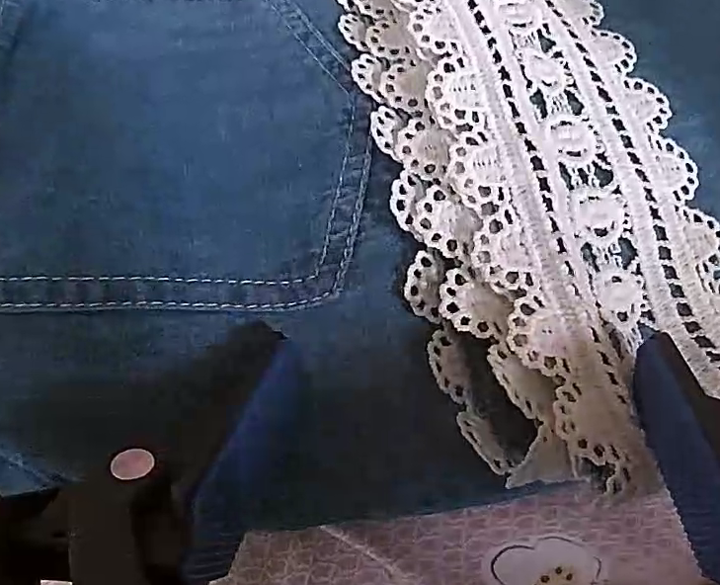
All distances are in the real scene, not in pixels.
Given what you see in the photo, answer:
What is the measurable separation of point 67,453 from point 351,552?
6.0 centimetres

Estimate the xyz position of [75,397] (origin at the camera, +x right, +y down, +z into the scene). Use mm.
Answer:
(-52, 20, 101)

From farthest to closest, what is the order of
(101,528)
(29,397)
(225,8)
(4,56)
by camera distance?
(225,8)
(4,56)
(29,397)
(101,528)

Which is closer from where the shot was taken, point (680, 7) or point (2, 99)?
point (2, 99)

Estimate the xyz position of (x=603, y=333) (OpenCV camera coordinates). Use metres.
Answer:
(0.048, 0.009, 0.114)

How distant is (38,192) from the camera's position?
112 millimetres

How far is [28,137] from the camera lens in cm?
11.6

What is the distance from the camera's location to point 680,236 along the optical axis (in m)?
0.126

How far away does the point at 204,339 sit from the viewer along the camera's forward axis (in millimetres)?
113

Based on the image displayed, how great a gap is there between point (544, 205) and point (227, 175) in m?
0.069

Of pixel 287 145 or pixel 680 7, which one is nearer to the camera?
pixel 287 145

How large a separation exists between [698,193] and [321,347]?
100 mm

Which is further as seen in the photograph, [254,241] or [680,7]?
[680,7]

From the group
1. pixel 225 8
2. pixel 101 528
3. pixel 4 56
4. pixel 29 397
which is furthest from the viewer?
pixel 225 8

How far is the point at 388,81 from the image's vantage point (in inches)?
5.45

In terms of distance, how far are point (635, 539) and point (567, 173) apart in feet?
0.289

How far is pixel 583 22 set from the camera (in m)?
0.148

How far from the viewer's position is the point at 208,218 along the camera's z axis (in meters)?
0.125

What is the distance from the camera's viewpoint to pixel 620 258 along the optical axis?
121 millimetres

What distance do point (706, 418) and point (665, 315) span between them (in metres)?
0.041

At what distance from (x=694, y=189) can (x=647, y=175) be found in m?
0.017

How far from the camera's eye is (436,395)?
0.120m

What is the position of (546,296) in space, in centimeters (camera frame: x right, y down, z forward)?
(3.6, 0.1, 11.6)
